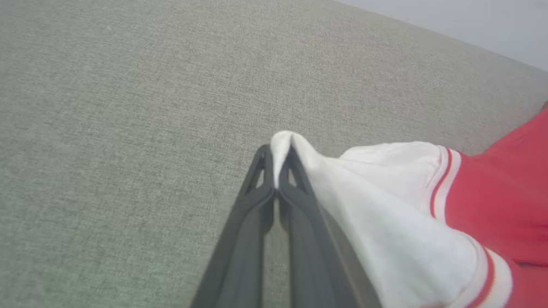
Measured from the camera, the spot at pixel (530, 78) is 347 millimeters away.
Measured from the camera, the spot at pixel (28, 55) is 192 millimeters away.
Measured from the camera, the spot at pixel (33, 106) is 169 millimeters away.
Measured from the camera, the spot at pixel (360, 54) is 279 millimeters away.
